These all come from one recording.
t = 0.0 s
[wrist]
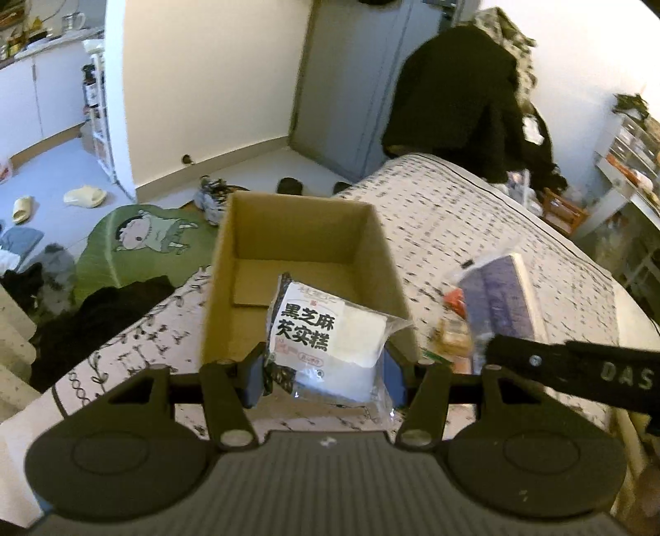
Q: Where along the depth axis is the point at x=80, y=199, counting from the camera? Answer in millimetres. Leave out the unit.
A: 937
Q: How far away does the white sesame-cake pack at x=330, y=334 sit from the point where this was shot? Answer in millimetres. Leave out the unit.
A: 128
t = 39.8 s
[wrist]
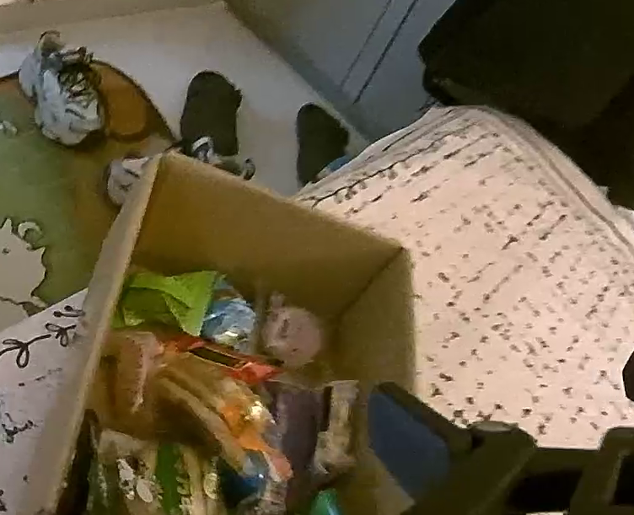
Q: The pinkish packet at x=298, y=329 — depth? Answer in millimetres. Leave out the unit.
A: 362
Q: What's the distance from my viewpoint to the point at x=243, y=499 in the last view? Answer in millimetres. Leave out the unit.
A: 276
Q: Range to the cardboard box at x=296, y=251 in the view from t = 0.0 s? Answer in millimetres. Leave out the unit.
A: 351
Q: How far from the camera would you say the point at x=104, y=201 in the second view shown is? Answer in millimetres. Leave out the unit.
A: 958
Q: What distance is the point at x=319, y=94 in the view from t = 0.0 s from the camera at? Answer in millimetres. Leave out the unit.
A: 1307
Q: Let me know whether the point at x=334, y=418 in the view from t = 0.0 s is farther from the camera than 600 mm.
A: Nope.
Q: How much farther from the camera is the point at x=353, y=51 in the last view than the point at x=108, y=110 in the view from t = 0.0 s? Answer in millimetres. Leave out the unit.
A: 567
